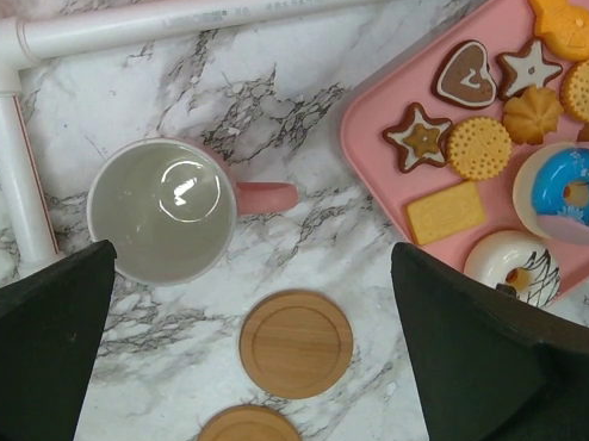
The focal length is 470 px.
### Which way, left or right, would the pale mug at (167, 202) travel in the picture if someone kicked it straight away from the blue doughnut?
left

### Scanning the photo from left to right, which object comes up first: the blue doughnut or the pale mug?
the pale mug

